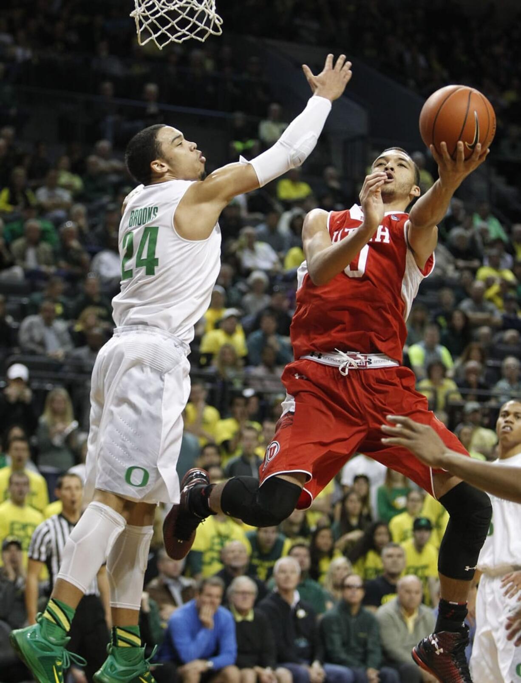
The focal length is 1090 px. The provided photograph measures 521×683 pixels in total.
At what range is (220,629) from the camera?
28.5 ft

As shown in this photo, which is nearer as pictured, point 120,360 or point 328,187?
point 120,360

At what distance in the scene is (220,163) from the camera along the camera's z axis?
56.2 feet

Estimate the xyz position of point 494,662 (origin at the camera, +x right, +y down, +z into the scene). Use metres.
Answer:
(1.42, 1.95, 6.64)

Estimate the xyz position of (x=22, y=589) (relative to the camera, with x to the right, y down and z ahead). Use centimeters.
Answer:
(-184, 192, 847)

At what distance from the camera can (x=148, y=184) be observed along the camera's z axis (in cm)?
545

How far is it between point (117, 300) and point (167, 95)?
12.4m

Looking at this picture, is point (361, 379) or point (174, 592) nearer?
point (361, 379)

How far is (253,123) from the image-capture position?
1731 centimetres

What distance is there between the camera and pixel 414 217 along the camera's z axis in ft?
17.5

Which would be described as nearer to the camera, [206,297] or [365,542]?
[206,297]

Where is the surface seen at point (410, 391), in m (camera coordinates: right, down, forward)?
(0.75, 0.25, 5.44)

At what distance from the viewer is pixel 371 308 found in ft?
17.8

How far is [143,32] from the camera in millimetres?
17203

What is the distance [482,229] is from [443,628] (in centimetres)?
1306

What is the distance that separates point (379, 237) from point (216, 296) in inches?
290

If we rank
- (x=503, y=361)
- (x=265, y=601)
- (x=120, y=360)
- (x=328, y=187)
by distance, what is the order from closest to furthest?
1. (x=120, y=360)
2. (x=265, y=601)
3. (x=503, y=361)
4. (x=328, y=187)

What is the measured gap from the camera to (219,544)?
9812 mm

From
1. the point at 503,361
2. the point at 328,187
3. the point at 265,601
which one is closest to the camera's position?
the point at 265,601

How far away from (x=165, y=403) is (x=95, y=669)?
3661mm

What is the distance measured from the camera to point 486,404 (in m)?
12.6

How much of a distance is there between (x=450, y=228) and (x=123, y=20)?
6.40 meters

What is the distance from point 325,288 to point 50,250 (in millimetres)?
8360
